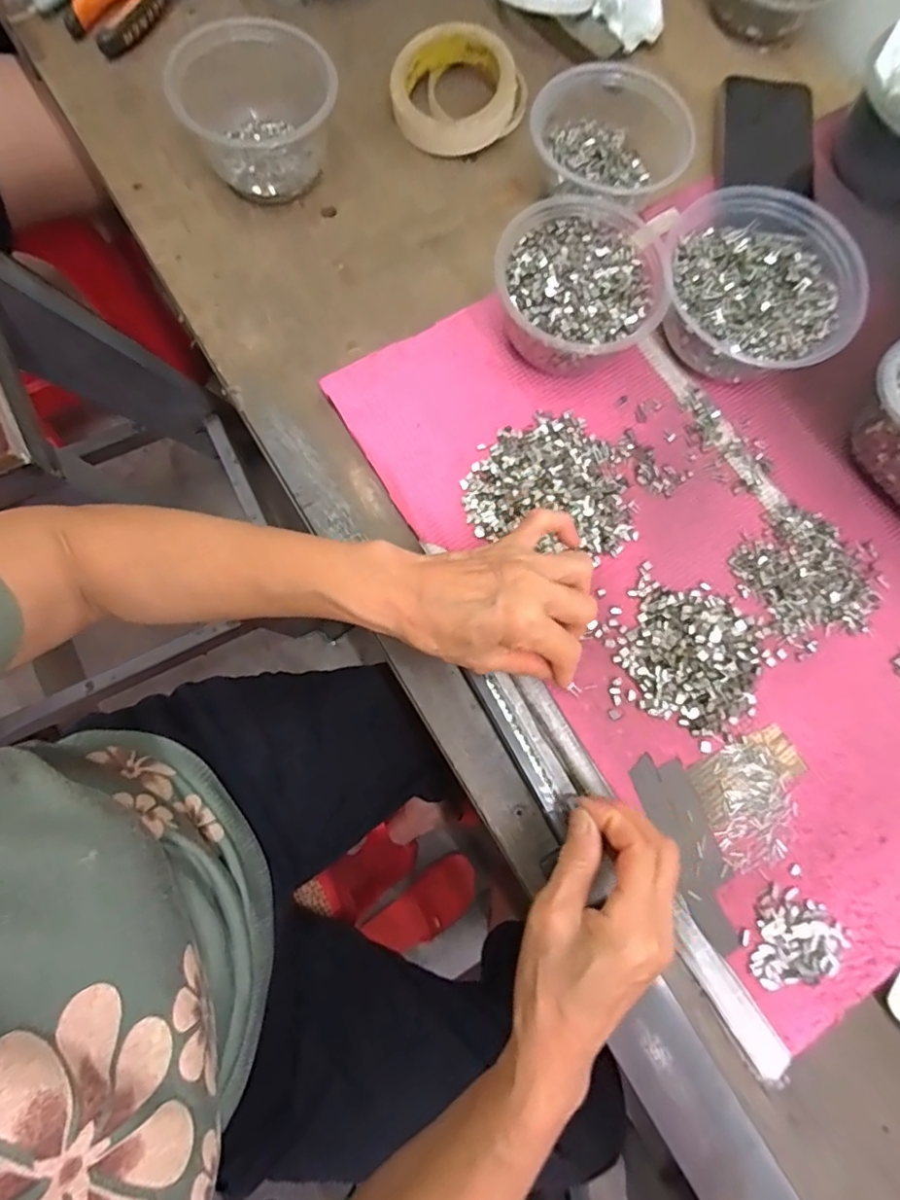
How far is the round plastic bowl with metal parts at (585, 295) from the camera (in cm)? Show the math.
Edges: (495, 281), (664, 281)
True size: about 12.0 cm
Size in the image = 664 - 495 = 169 px
Focal length: about 570 px
Depth = focal length * true size / size in the image = 570 * 12.0 / 169 = 40.5 cm
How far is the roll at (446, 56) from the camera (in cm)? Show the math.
Edges: (389, 90), (526, 90)
True size: about 11.1 cm
Size in the image = 526 - 389 = 137 px
Depth = focal length * true size / size in the image = 570 * 11.1 / 137 = 46.2 cm
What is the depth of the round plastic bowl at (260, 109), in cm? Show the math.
Edges: (252, 16), (253, 201)
True size: about 13.8 cm
Size in the image = sqrt((253 - 252)^2 + (201 - 16)^2) = 185 px
Depth = focal length * true size / size in the image = 570 * 13.8 / 185 = 42.5 cm
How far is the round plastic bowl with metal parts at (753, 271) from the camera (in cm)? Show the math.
Edges: (665, 285), (869, 287)
True size: about 14.6 cm
Size in the image = sqrt((869 - 665)^2 + (287 - 285)^2) = 204 px
Depth = focal length * true size / size in the image = 570 * 14.6 / 204 = 40.8 cm
